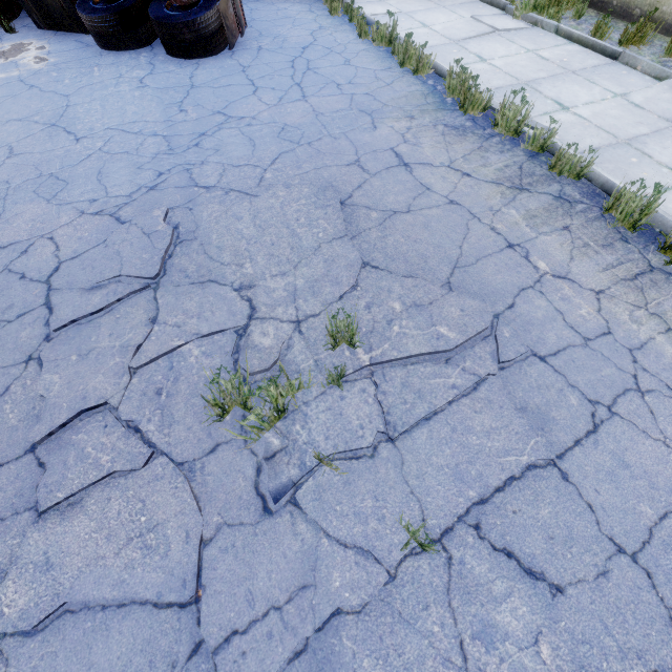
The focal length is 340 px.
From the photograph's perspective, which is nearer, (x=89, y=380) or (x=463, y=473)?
(x=463, y=473)

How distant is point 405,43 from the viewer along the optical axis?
553 cm

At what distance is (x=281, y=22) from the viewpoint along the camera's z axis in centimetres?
728

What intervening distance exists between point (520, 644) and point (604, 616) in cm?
50

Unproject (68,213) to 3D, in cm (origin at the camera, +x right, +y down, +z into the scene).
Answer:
(-304, -139, 382)

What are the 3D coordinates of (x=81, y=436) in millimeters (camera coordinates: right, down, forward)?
(-1812, 713, 2391)

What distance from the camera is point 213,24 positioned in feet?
19.7

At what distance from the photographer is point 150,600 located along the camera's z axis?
1.91 meters

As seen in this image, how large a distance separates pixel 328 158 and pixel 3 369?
4.01m

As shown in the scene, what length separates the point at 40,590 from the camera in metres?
1.91

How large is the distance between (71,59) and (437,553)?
31.4 ft

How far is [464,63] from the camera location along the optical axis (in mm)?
5926

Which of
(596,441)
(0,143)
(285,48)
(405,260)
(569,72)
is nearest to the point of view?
(596,441)

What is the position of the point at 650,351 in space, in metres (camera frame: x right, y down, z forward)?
(2.56, 0.12, 2.73)

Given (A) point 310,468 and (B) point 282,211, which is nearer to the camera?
(A) point 310,468

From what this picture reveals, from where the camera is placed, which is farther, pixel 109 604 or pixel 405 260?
pixel 405 260

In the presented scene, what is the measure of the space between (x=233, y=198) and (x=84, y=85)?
174 inches

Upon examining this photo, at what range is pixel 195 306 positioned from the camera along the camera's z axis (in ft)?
9.95

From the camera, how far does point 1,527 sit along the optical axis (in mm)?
2119

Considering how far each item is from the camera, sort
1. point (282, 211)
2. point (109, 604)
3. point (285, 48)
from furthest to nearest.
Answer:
point (285, 48)
point (282, 211)
point (109, 604)

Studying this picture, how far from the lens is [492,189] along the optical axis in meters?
3.93

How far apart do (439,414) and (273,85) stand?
19.4ft

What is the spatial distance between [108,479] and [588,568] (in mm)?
3043
